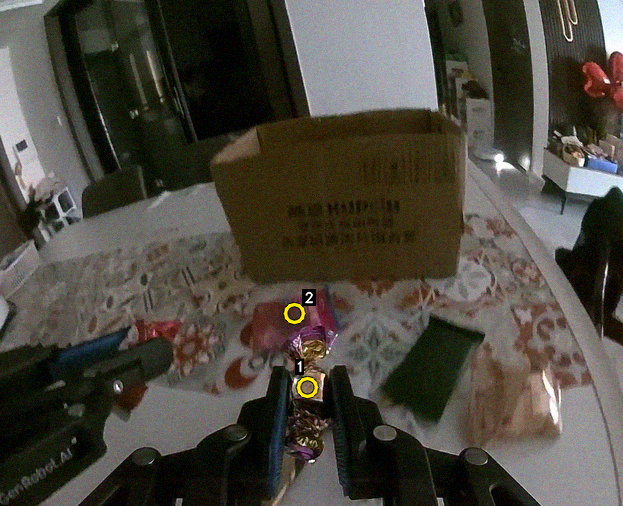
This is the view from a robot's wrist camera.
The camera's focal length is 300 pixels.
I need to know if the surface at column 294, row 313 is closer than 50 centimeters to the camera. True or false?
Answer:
True
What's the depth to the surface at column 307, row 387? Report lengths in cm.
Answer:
10.1
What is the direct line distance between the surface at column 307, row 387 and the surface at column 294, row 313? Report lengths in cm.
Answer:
16.3
